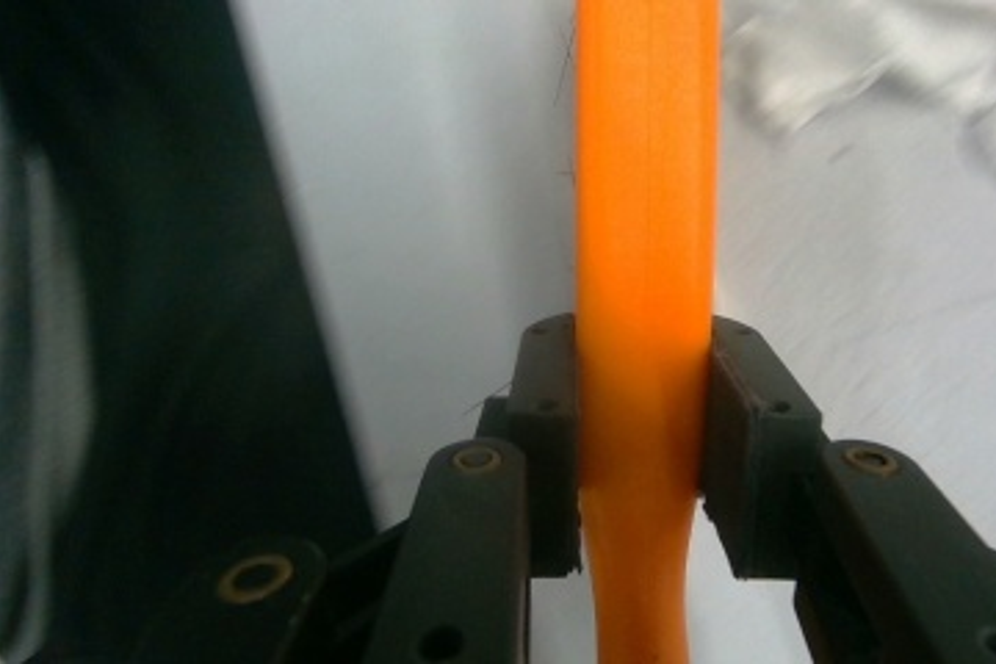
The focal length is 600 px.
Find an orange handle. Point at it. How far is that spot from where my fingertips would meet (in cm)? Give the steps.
Where the fingertips would meet: pixel (630, 366), depth ≈ 11.2 cm
Orange handle: pixel (646, 62), depth ≈ 8.4 cm
Ahead = object depth - fingertip depth = 8.4 - 11.2 = -2.8 cm
Right of the fingertips ≈ 0.0 cm
Down from the fingertips ≈ -4.4 cm
Total distance = √(ahead² + right² + down²) = √((-2.8)² + 0.0² + (-4.4)²) = 5.2 cm
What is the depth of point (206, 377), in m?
0.175
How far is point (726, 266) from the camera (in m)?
0.166
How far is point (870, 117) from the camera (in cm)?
16.5
